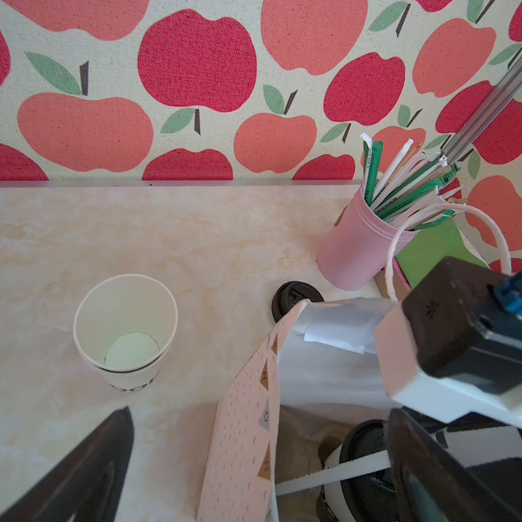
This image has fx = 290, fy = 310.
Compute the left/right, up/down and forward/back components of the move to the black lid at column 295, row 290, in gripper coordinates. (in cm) right: 5.8, down: 16.9, forward: 32.9
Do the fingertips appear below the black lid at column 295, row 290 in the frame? yes
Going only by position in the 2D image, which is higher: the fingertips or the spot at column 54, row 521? the fingertips
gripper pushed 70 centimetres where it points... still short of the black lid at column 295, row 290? no
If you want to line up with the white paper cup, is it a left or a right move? left
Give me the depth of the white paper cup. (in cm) 32.6
